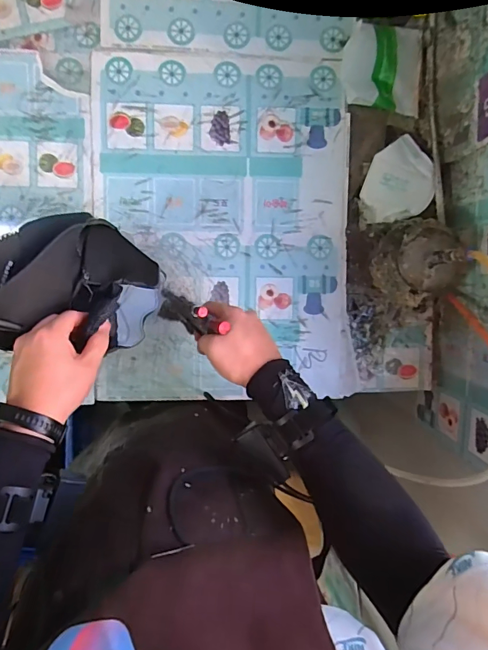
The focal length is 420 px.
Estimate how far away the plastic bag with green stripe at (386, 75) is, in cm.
64.2
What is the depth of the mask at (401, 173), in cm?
65.9
